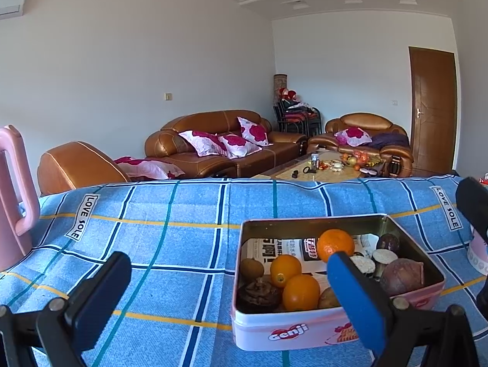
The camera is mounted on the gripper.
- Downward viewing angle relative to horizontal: 19 deg
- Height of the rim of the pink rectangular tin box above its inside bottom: 1.8 inches
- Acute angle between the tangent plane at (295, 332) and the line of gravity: 1 deg
